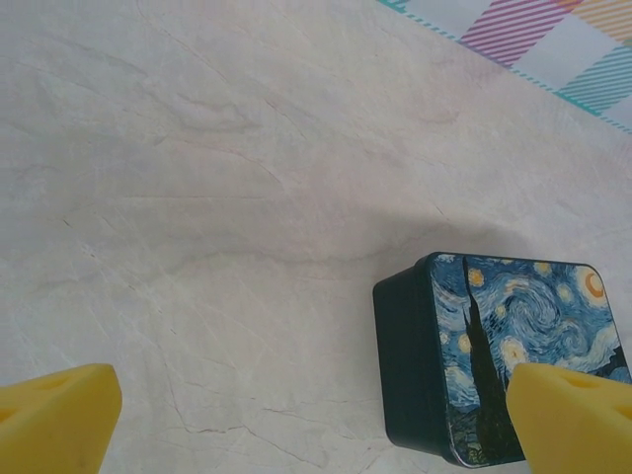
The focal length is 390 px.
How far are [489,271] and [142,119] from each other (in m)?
0.28

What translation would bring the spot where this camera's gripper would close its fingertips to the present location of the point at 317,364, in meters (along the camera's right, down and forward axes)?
(0.004, 0.056, 0.187)

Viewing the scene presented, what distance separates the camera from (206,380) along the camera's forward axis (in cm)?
24.9

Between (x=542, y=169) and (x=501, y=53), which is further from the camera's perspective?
(x=501, y=53)

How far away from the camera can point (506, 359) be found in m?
0.25

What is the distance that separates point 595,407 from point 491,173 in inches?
15.74

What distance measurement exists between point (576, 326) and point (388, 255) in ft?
0.48

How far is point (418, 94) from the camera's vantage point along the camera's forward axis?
1.393 ft

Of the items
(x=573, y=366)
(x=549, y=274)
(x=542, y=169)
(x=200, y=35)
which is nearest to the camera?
(x=573, y=366)

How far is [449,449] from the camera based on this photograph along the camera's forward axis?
21.7 cm

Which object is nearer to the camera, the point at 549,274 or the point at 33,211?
the point at 33,211

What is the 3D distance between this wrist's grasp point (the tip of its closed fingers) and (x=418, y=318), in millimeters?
177

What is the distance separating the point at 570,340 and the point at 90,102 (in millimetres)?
391

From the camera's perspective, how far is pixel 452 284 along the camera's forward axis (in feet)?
0.83

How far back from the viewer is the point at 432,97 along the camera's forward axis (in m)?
0.43

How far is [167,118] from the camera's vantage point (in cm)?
30.3

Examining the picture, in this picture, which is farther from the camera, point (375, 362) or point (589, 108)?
point (589, 108)

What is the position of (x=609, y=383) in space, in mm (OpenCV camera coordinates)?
(60, 29, 77)

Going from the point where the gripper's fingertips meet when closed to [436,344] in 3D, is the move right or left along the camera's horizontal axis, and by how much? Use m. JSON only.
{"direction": "right", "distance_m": 0.077}

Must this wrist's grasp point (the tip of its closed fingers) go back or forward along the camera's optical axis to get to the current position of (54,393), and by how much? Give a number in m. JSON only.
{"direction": "back", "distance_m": 0.019}

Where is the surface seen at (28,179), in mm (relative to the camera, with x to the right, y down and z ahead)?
(-184, -39, 250)

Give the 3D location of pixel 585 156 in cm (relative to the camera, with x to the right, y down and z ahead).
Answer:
(36.4, -10.8, 50.9)

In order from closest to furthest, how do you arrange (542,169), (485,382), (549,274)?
(485,382), (549,274), (542,169)

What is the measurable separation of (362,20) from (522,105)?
234 mm

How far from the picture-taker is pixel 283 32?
38.2cm

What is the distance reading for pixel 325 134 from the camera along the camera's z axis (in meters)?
0.36

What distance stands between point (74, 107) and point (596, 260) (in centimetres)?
54.1
